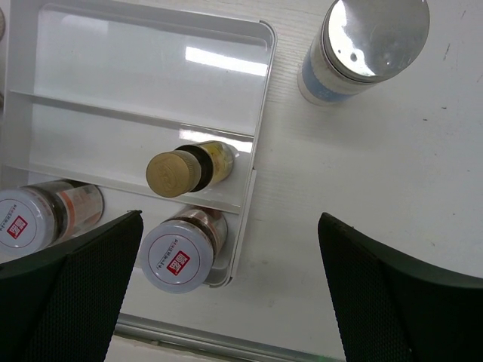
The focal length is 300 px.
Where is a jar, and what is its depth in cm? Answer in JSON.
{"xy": [179, 250], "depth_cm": 24.5}
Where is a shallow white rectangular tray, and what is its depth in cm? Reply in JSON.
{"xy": [116, 83], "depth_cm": 32.6}
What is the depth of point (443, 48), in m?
0.30
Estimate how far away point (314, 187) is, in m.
0.33
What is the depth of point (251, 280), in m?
0.36
